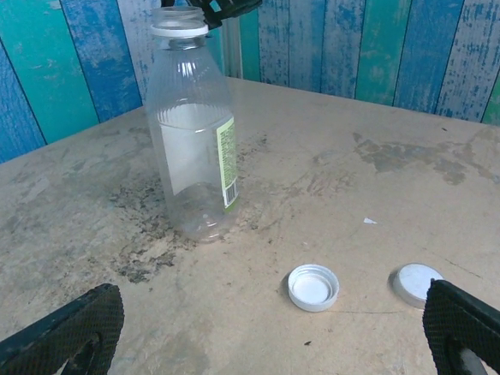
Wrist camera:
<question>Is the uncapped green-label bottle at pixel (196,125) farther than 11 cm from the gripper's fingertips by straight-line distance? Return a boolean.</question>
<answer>True</answer>
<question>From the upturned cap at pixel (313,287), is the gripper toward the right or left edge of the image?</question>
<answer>Left.</answer>
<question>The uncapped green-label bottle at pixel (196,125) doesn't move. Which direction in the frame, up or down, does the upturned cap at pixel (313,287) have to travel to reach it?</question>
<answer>Up.</answer>
